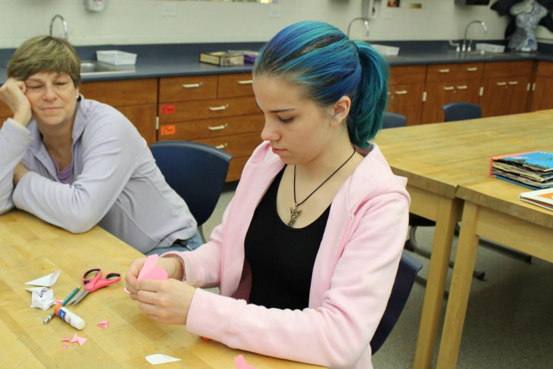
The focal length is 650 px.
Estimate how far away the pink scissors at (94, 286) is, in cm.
151.7
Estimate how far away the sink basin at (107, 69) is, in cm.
431.2
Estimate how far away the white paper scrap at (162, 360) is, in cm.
121.5
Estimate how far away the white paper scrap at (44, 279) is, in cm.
151.6
